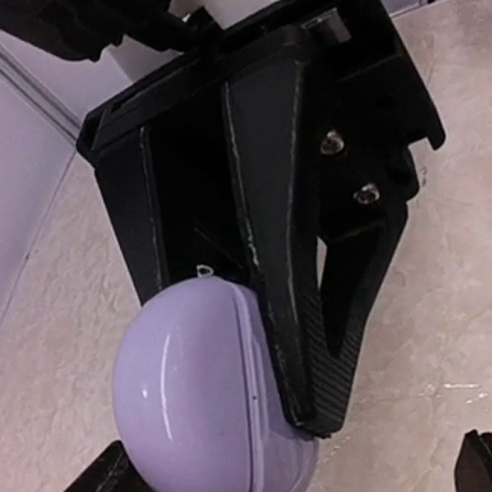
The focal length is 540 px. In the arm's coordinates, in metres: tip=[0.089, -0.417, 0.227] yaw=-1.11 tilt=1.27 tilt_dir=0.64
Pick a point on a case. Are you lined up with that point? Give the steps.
Case: at (207, 404)
Spot straight below the gripper: (302, 465)
Gap right in the picture ~ -0.006 m
Gap up in the picture ~ 0.006 m
Picture right, in the arm's axes = (cos(yaw), sin(yaw)) = (cos(-1.11), sin(-1.11)) = (0.445, -0.896)
Picture up, in the arm's axes = (-sin(yaw), cos(yaw)) = (0.896, 0.445)
Move = gap right * picture right + gap up * picture up = -0.006 * (0.445, -0.896) + 0.006 * (0.896, 0.445) = (0.003, 0.008) m
Goal = tip + move = (0.089, -0.417) + (0.003, 0.008) = (0.092, -0.409) m
Length of the move = sqrt(0.003**2 + 0.008**2) = 0.009 m
Lined up (within 0.02 m)? 0.009 < 0.02, so yes
